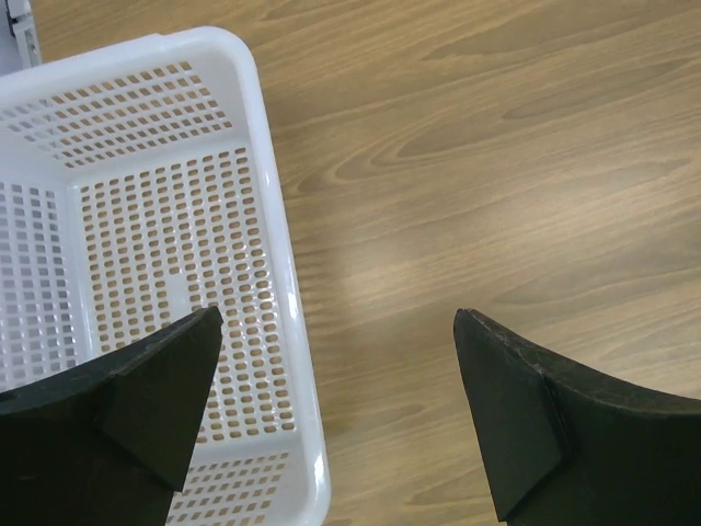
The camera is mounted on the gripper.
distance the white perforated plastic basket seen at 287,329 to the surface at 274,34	29 cm
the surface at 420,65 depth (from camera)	38 cm
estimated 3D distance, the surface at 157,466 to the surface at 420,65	37 cm
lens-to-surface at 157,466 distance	10 cm
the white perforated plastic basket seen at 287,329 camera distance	27 cm
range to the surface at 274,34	40 cm
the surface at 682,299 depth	34 cm
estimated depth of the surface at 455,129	37 cm
